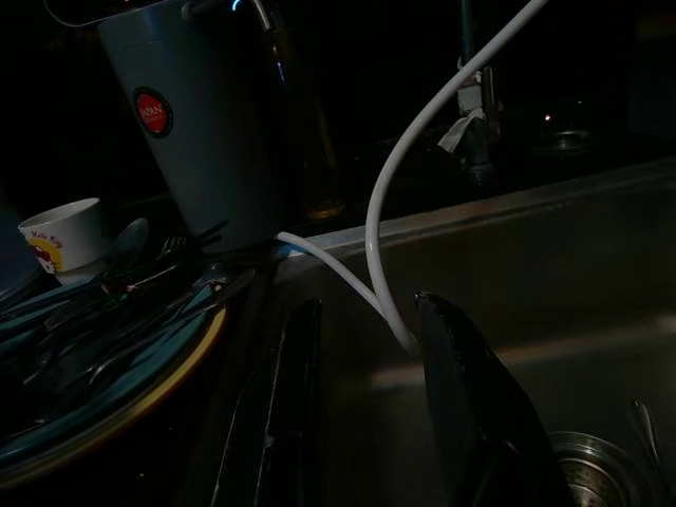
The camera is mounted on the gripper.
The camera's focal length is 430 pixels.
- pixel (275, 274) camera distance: 0.47 metres
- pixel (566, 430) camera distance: 0.45 metres
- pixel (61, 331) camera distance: 0.32 metres
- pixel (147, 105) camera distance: 0.41 metres
